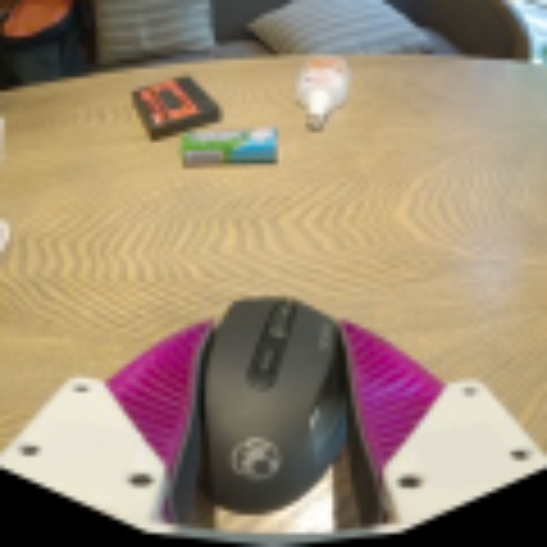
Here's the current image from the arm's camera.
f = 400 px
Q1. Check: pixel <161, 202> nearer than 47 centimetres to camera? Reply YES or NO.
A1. YES

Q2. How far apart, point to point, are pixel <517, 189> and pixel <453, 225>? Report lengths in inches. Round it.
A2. 4 inches

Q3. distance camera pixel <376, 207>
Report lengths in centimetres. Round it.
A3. 30 centimetres

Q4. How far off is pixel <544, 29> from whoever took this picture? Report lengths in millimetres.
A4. 1133 millimetres

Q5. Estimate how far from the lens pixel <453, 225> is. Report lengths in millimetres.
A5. 281 millimetres

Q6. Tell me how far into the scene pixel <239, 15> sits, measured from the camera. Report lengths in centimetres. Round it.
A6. 117 centimetres

